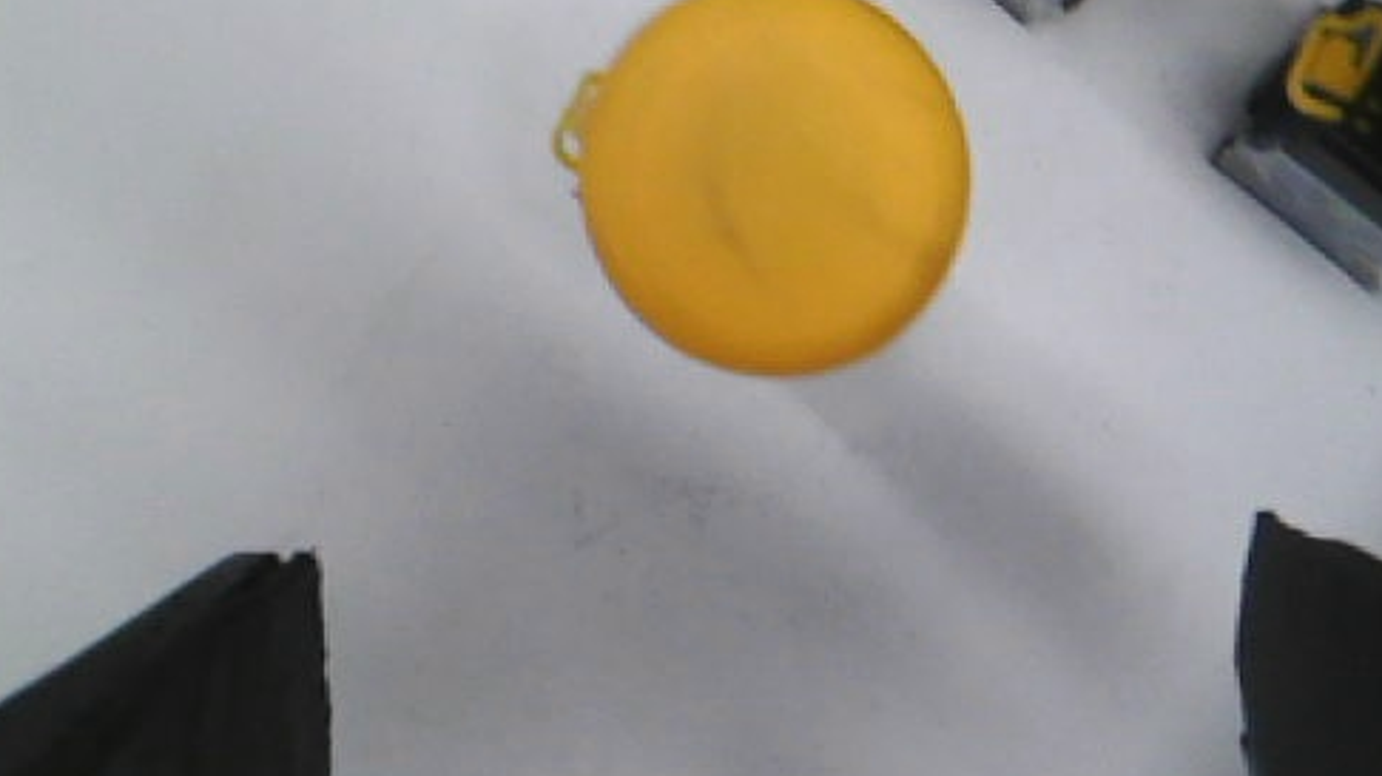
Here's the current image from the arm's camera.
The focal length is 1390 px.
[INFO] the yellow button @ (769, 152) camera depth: 13.3 centimetres.
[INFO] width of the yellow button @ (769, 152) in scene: 3.7 centimetres.
